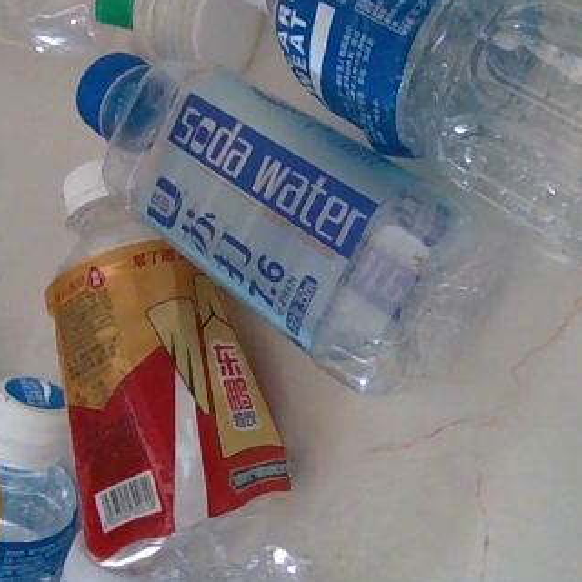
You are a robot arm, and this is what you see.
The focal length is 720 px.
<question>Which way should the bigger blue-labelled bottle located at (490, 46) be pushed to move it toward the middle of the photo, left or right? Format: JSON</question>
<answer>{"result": "left"}</answer>
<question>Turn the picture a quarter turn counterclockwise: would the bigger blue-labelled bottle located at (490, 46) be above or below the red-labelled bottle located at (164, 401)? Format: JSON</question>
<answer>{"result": "above"}</answer>
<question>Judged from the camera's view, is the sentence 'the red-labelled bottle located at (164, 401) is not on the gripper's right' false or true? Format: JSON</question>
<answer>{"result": "true"}</answer>
